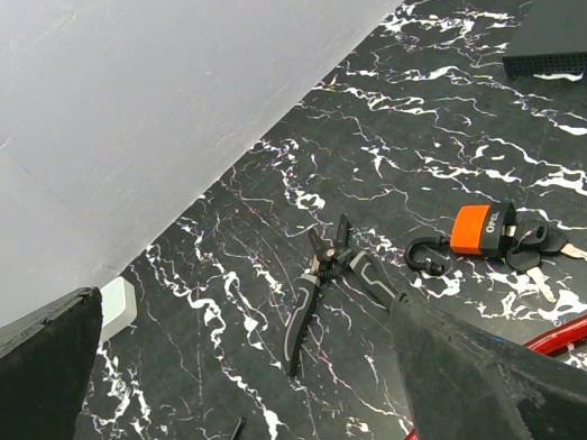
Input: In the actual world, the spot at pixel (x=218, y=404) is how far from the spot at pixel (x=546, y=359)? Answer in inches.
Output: 15.9 inches.
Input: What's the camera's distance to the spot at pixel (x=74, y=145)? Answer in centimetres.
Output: 58.3 centimetres.
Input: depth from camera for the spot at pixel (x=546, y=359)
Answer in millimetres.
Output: 94 millimetres.
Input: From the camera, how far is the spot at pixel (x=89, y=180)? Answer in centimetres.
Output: 60.8 centimetres.
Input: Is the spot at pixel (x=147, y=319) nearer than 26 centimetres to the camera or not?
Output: No.
